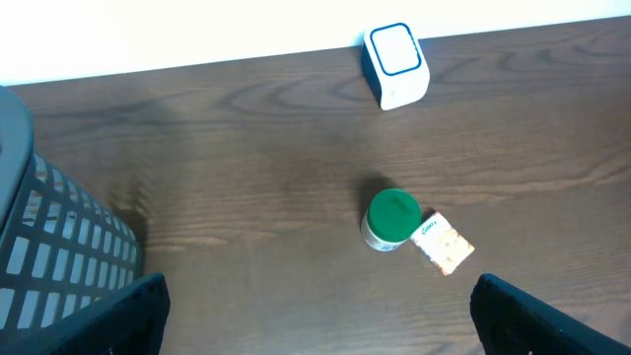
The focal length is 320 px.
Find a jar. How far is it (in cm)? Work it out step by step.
Position in the image: (390, 222)
Opposite edges: (370, 202), (409, 237)
Apparent span = √((409 - 370)² + (237 - 202)²) = 52 px
Physical span ≈ 6.3 cm
Depth = focal length · physical span / apparent span = 320 · 6.3 / 52 = 38.8 cm
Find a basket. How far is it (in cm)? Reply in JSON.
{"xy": [71, 255], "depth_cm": 28.8}
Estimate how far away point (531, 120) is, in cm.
56.5
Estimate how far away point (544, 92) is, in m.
0.590
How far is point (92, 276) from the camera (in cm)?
31.8
